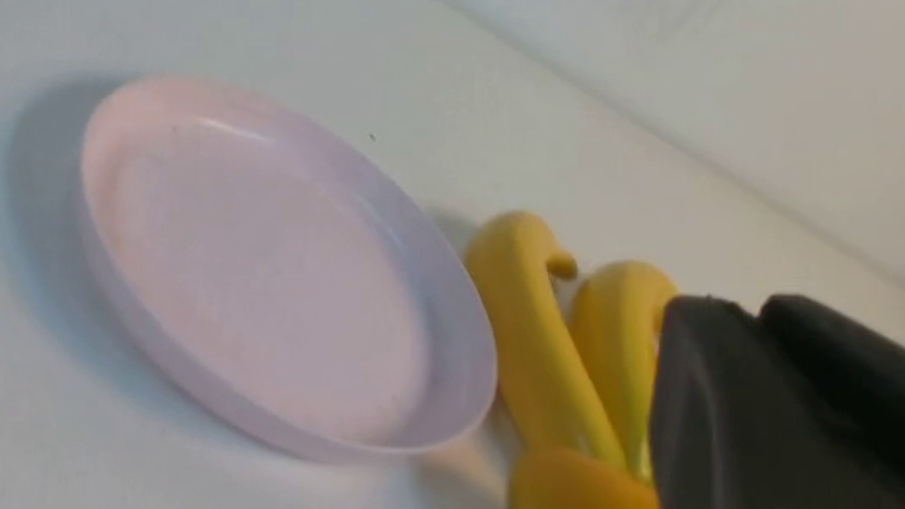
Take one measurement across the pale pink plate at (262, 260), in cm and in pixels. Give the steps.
Actual size: about 17.5 cm
Edges: (104, 102), (443, 441)
Size in the image = sqrt((443 - 104)^2 + (441 - 102)^2) = 479 px
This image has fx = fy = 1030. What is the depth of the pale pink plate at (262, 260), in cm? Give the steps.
Distance = focal length * actual size / size in the image = 1030 * 17.5 / 479 = 37.6 cm
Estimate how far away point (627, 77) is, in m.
0.84
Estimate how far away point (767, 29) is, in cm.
81.3
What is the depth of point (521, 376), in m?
0.41
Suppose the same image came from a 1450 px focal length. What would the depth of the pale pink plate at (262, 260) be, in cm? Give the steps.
Distance = focal length * actual size / size in the image = 1450 * 17.5 / 479 = 53.0 cm
